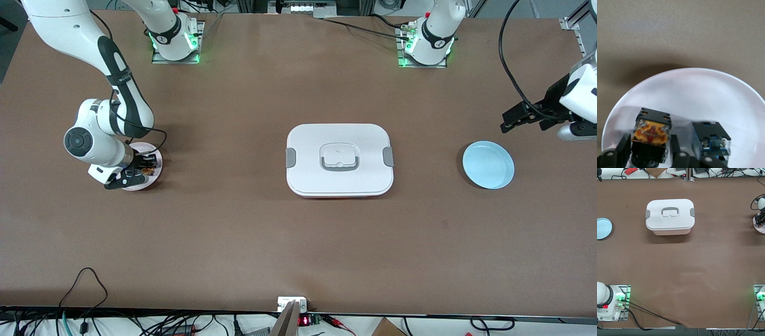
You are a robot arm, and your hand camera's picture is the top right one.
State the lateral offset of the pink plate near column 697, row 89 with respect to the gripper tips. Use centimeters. Right by 4.9 cm.
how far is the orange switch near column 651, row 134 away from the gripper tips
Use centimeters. 3.6 cm.
